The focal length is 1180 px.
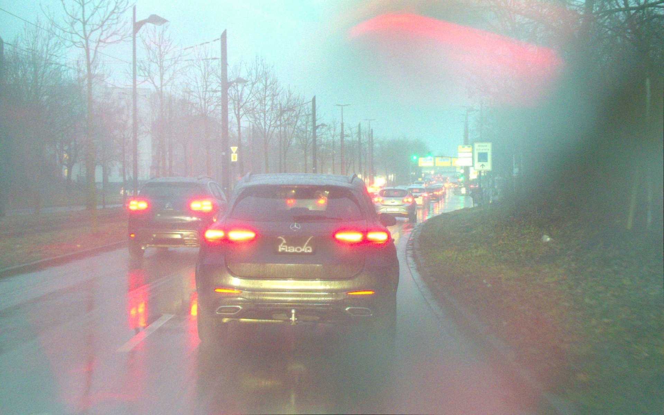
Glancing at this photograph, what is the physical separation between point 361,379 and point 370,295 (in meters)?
0.70

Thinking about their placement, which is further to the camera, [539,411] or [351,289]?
[351,289]

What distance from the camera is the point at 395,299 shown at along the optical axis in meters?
10.0

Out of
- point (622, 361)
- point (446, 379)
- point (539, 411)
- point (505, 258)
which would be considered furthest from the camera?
point (505, 258)

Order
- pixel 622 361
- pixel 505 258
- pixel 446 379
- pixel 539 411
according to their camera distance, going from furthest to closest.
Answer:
1. pixel 505 258
2. pixel 446 379
3. pixel 622 361
4. pixel 539 411

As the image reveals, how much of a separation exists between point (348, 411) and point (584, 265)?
688 cm

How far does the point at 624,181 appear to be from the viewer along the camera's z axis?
2613cm

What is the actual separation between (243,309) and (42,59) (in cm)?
5306

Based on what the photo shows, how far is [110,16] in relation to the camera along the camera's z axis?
30221 millimetres

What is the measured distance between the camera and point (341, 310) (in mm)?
9973

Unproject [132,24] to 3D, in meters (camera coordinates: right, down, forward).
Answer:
(-5.11, -4.62, 30.74)

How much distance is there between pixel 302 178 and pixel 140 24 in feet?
71.5

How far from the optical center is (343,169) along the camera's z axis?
10032 millimetres

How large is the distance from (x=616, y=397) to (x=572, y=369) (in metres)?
1.06

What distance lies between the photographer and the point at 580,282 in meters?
14.7

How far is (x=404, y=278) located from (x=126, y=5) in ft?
70.4

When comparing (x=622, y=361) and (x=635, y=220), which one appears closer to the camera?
(x=622, y=361)

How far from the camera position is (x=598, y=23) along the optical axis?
2502cm

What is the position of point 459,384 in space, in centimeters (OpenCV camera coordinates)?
(108, 149, 984)

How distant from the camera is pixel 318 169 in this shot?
10.0 metres

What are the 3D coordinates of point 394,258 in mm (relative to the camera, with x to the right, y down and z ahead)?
(547, 459, 9996)

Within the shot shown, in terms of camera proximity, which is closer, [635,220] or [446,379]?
[446,379]

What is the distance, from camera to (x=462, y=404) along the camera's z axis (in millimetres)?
9832
